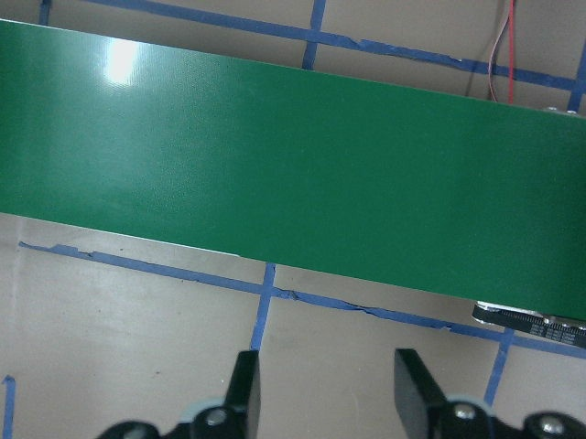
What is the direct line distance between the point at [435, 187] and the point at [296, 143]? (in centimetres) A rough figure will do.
approximately 11 centimetres
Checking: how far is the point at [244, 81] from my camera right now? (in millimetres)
approximately 319 millimetres
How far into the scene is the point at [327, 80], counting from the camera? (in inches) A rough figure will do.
approximately 12 inches
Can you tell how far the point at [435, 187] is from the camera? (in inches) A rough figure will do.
approximately 13 inches
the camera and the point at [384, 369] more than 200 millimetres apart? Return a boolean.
true
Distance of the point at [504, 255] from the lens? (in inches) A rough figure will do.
approximately 13 inches
